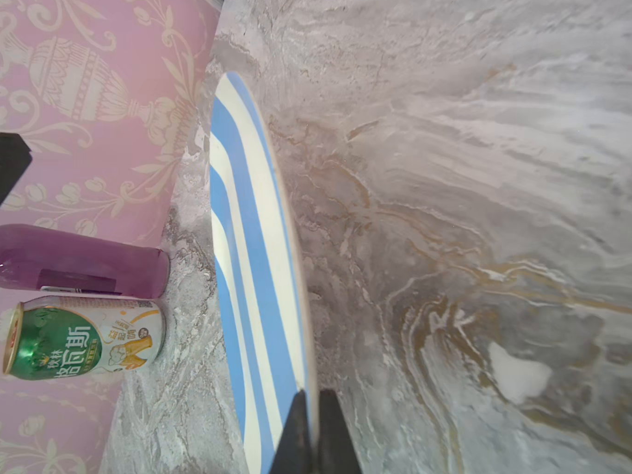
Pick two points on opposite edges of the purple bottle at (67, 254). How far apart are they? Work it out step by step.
True span ≈ 5.1 cm
Endpoints: (65, 291), (69, 233)
Span in pixels = √((69 − 65)² + (291 − 233)²) = 58 px
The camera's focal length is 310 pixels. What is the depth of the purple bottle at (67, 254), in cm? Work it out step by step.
Distance from the camera = focal length × true span / span in pixels = 310 × 5.1 / 58 = 27.3 cm
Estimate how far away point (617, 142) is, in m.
0.12
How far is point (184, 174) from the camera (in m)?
0.37
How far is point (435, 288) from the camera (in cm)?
15.1
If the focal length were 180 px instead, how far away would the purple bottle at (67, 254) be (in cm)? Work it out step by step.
Distance from the camera = focal length × true span / span in pixels = 180 × 5.1 / 58 = 15.8 cm
